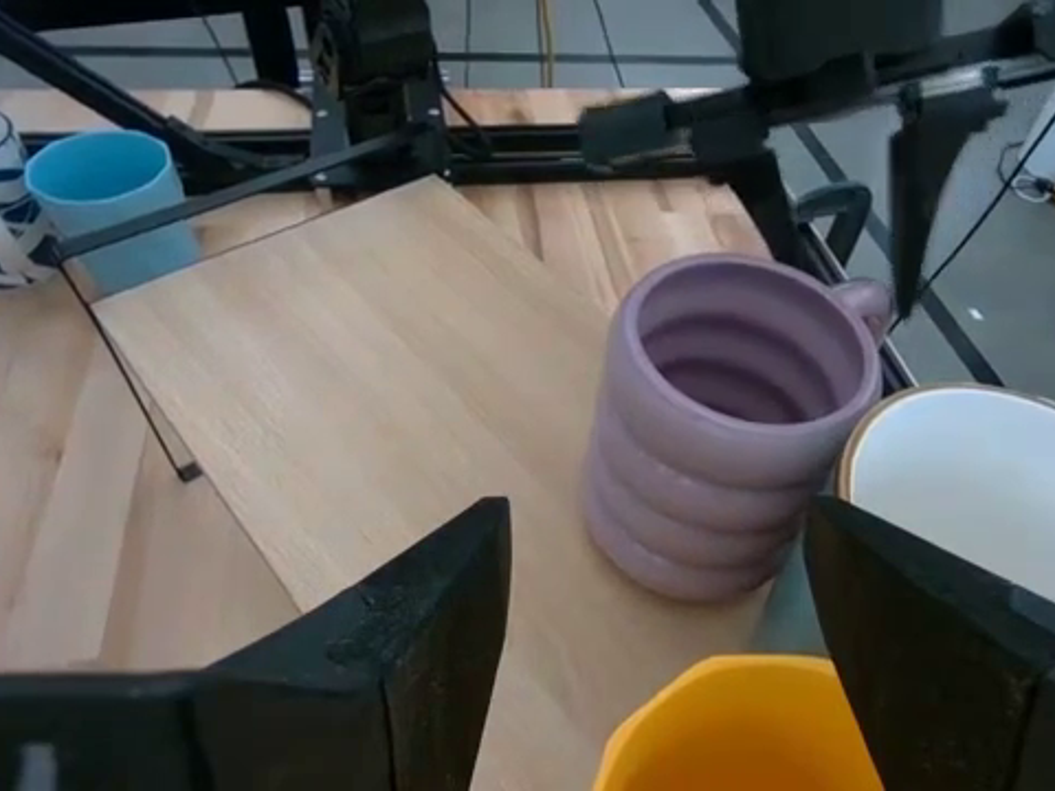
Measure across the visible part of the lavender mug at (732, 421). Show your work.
Physical span: about 12.6 cm
Edge pixels: (697, 600), (765, 262)
Span in the image = sqrt((765 - 697)^2 + (600 - 262)^2) = 345 px
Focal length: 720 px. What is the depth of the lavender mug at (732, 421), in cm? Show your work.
Distance = focal length * physical span / span in the image = 720 * 12.6 / 345 = 26.3 cm
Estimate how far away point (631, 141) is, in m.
0.266
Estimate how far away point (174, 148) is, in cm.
58.6
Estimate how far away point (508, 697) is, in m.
0.248
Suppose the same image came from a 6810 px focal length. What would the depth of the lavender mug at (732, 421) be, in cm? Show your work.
Distance = focal length * physical span / span in the image = 6810 * 12.6 / 345 = 248.7 cm
